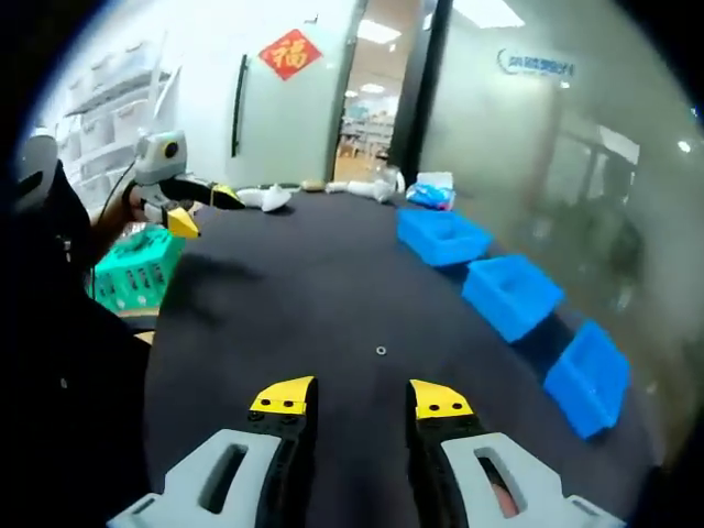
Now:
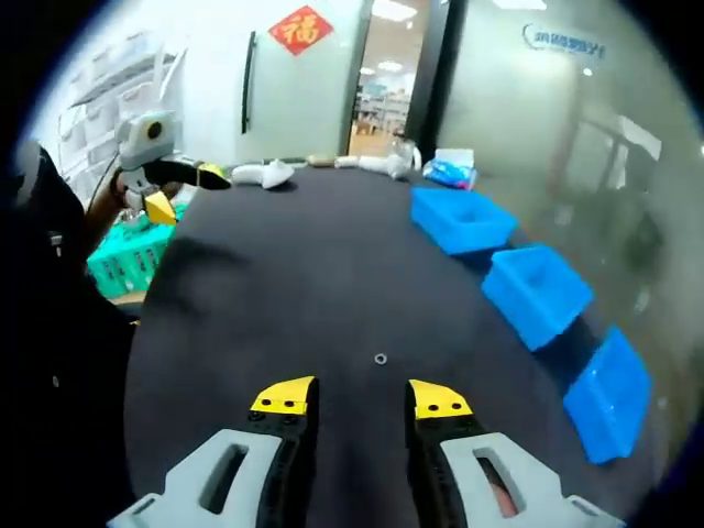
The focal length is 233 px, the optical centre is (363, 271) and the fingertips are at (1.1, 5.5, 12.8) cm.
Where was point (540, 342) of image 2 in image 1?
[516, 336]
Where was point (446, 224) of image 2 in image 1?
[428, 241]
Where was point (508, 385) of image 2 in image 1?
[491, 372]
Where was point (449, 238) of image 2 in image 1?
[431, 252]
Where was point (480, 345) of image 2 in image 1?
[465, 343]
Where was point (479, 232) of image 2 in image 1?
[458, 247]
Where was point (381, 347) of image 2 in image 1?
[379, 344]
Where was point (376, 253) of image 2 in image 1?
[369, 268]
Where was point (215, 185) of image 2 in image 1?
[228, 205]
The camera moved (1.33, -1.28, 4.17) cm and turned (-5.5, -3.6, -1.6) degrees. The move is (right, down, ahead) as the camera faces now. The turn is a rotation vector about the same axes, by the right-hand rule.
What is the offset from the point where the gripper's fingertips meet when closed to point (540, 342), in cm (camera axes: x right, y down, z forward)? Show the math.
Same point in image 1: (516, 336)
Lens distortion: too large to triangulate
Depth ≈ 18.9 cm
Right of the camera ≈ 19.1 cm
Down from the camera ≈ 7.7 cm
From the fingertips = (right, down, depth) - fingertips = (19.1, 7.7, 18.9) - (1.1, 5.5, 12.8) = (18.0, 2.2, 6.1) cm
Between the fingers? no
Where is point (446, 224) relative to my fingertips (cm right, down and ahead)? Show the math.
Same point in image 1: (428, 241)
Lens distortion: small
With the camera's turn undone = (428, 241) rotated by (5.5, 3.6, 1.6) degrees = (447, 219)
Parallax in y = 219 - 224 = -5 px, too small to triangulate
Depth ≈ 30.6 cm
Right of the camera ≈ 11.5 cm
Down from the camera ≈ -6.4 cm
From the fingertips = (right, down, depth) - fingertips = (11.5, -6.4, 30.6) - (1.1, 5.5, 12.8) = (10.4, -11.9, 17.8) cm
Between the fingers? no
